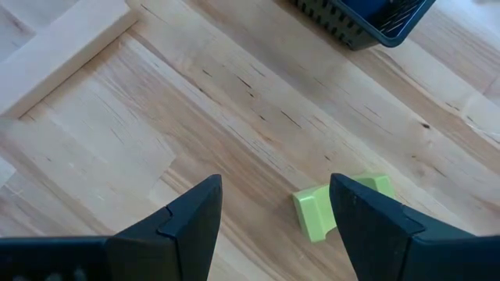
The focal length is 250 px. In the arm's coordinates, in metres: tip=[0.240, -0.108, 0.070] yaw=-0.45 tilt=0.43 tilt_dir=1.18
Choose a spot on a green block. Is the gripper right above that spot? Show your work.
Green block: pixel (311, 199)
Spot straight below the gripper: (271, 174)
Gap right in the image ≈ 0.025 m
Gap up in the image ≈ -0.015 m
Image right, in the arm's axes = (cos(yaw), sin(yaw)) = (cos(-0.45), sin(-0.45)) = (0.900, -0.435)
Image up, in the arm's axes = (-sin(yaw), cos(yaw)) = (0.435, 0.900)
Move = gap right · image right + gap up · image up = 0.025 · (0.900, -0.435) + (-0.015) · (0.435, 0.900) = (0.016, -0.024) m
Goal = tip + move = (0.240, -0.108) + (0.016, -0.024) = (0.256, -0.132) m
Distance to move = √(0.016² + (-0.024)²) = 0.029 m
Lined up (within 0.02 m)? 0.029 ≥ 0.02, so no
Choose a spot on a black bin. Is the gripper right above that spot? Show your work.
Black bin: pixel (356, 22)
Spot straight below the gripper: (271, 174)
Gap right in the image ≈ 0.049 m
Gap up in the image ≈ 0.091 m
Image right, in the arm's axes = (cos(yaw), sin(yaw)) = (cos(-0.45), sin(-0.45)) = (0.900, -0.435)
Image up, in the arm's axes = (-sin(yaw), cos(yaw)) = (0.435, 0.900)
Move = gap right · image right + gap up · image up = 0.049 · (0.900, -0.435) + 0.091 · (0.435, 0.900) = (0.084, 0.061) m
Goal = tip + move = (0.240, -0.108) + (0.084, 0.061) = (0.324, -0.047) m
Distance to move = √(0.084² + 0.061²) = 0.104 m
Lined up (within 0.02 m)? 0.104 ≥ 0.02, so no
